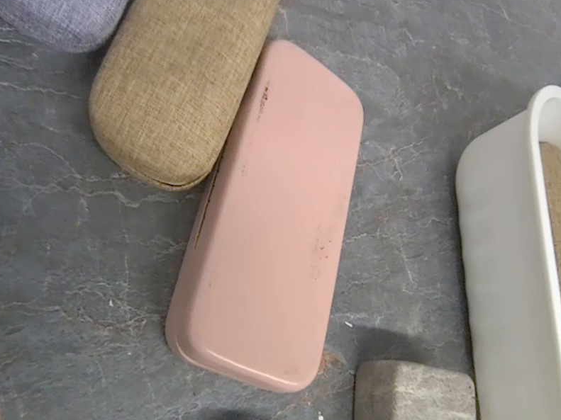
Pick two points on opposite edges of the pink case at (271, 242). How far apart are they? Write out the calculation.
Real size ≈ 16.1 cm
Edge pixels: (232, 377), (324, 66)
Size in the image = √((324 - 232)² + (377 - 66)²) = 324 px
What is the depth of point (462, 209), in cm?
34.0
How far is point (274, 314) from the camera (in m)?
0.21
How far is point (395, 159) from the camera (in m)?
0.32
